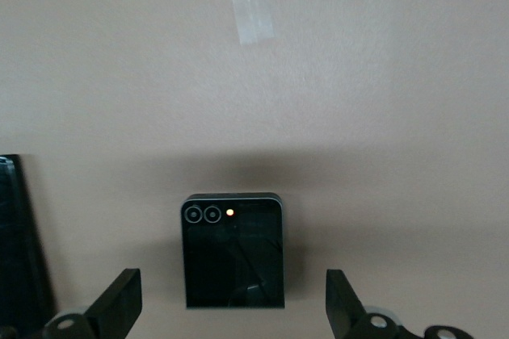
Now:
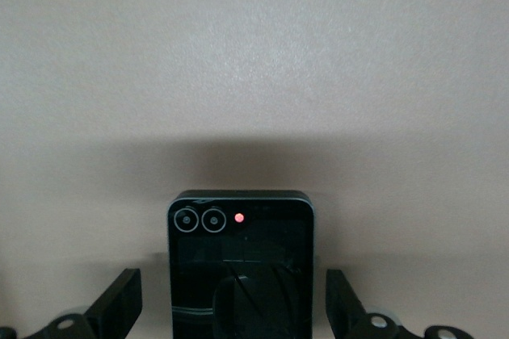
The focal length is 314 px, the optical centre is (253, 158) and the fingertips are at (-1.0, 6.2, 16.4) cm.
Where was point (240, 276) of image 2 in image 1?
[232, 251]
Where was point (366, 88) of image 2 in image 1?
[317, 119]
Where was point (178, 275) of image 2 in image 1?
[189, 254]
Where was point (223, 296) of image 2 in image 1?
[222, 268]
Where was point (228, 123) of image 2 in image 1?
[221, 145]
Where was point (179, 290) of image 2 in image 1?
[190, 265]
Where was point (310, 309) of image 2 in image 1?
[282, 277]
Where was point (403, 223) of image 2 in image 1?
[350, 216]
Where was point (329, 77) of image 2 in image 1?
[290, 113]
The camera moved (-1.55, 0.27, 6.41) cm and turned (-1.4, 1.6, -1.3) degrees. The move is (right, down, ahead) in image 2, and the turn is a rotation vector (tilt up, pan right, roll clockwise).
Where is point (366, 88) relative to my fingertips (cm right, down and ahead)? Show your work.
Match in image 1: (317, 119)
Lens distortion: small
Corrected for the turn = (317, 119) rotated by (1.4, -1.6, 1.3) degrees = (309, 113)
Shift in x = 309 - 366 = -57 px
Pixels from centre = 309 - 253 = 56 px
Depth = (focal length × move right - pixels from centre × move ahead) / shift = (314 × (-1.55) - 56 × 6.41) / (-57) = (-486.7 - 358.96) / (-57) = -845.66 / (-57) = 14.8 cm
Right of the camera = (x - centre x) × depth / focal length = (366 - 253) × 14.8 / 314 = 5.3 cm
Down from the camera = (y - centre y) × depth / focal length = (88 - 158) × 14.8 / 314 = -3.3 cm
From the fingertips = (right, down, depth) - fingertips = (5.3, -3.3, 14.8) - (-1.0, 6.2, 16.4) = (6.3, -9.5, -1.6) cm
Between the fingers? no
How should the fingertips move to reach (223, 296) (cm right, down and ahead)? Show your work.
Match in image 1: (222, 268)
Lens distortion: small
Corrected for the turn = (222, 268) rotated by (1.4, -1.6, 1.3) degrees = (211, 259)
Shift in y = 259 - 296 = -37 px
Pixels from centre = 259 - 158 = 101 px
Depth = (focal length × move down - pixels from centre × move ahead) / shift = (314 × 0.27 - 101 × 6.41) / (-37) = (84.78 - 647.41) / (-37) = -562.63 / (-37) = 15.2 cm
Right of the camera = (x - centre x) × depth / focal length = (223 - 253) × 15.2 / 314 = -1.5 cm
Down from the camera = (y - centre y) × depth / focal length = (296 - 158) × 15.2 / 314 = 6.7 cm
From the fingertips = (right, down, depth) - fingertips = (-1.5, 6.7, 15.2) - (-1.0, 6.2, 16.4) = (-0.5, 0.5, -1.2) cm
Between the fingers? yes
